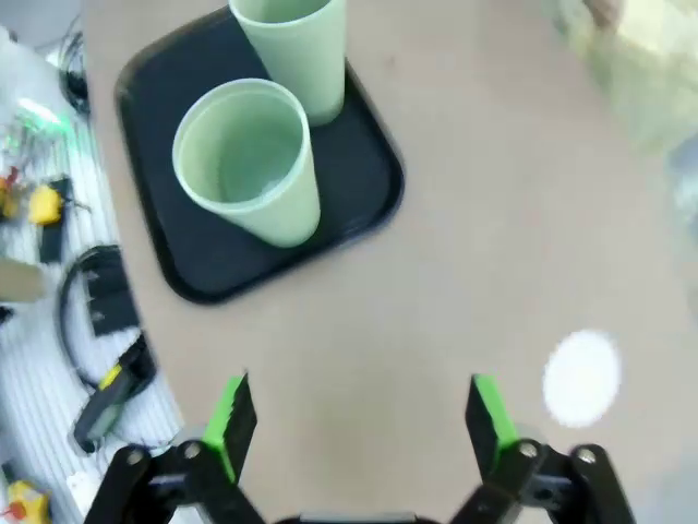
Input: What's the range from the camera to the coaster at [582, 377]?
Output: 14.1 in.
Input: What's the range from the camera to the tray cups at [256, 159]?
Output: 12.4 in.
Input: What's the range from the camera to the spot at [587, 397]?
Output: 14.0 in.
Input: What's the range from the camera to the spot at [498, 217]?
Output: 14.8 in.
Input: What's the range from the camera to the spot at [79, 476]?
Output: 19.6 in.
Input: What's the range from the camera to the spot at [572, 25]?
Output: 15.8 in.
